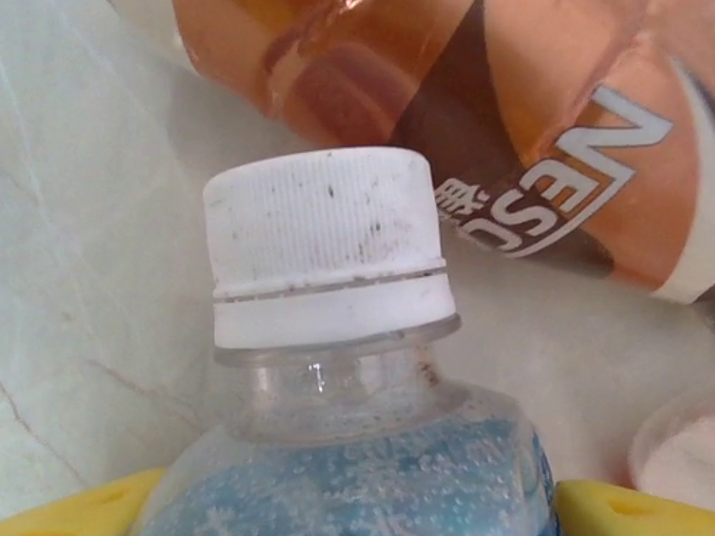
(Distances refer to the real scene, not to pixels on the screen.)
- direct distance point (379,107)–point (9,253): 7.5 cm
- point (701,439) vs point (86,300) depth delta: 2.3 cm
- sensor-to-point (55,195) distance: 10.9 cm
